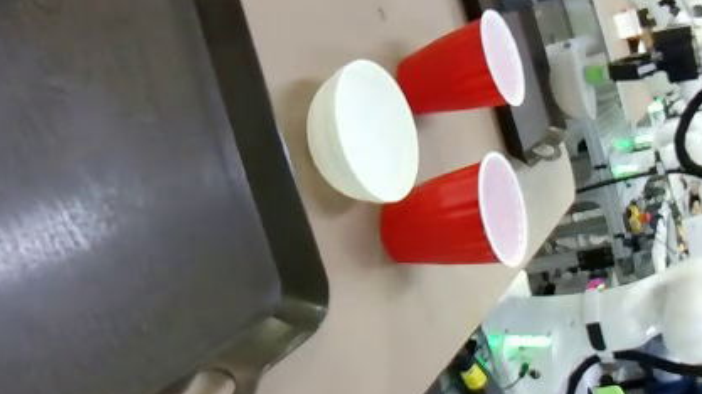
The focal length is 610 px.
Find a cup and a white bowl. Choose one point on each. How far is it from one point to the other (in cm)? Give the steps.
Cup: at (467, 216), depth ≈ 47.8 cm
White bowl: at (361, 130), depth ≈ 46.6 cm
Offset in the image plane ≈ 10.6 cm
Depth offset = 47.8 − 46.6 = 1.2 cm
Total distance = √(offset in the image plane² + depth offset²) = √(10.6² + 1.2²) = 10.7 cm
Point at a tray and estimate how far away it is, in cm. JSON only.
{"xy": [85, 228], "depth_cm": 28.4}
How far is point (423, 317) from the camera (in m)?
0.567
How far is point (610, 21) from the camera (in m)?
2.372
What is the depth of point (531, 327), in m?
1.022
